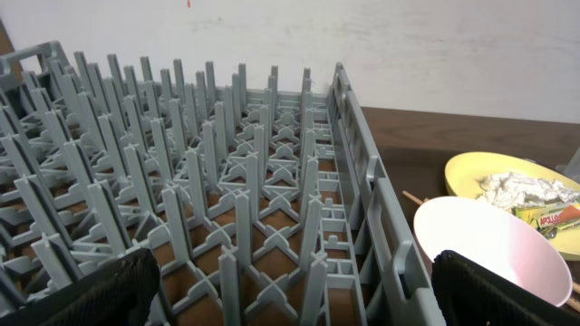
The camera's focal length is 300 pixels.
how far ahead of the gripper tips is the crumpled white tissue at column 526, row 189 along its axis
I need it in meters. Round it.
0.23
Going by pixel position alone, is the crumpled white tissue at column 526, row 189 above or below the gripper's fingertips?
above
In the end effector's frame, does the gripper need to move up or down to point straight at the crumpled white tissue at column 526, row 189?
down
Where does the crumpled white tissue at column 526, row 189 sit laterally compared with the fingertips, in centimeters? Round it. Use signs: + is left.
-28
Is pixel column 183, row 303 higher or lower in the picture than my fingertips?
lower
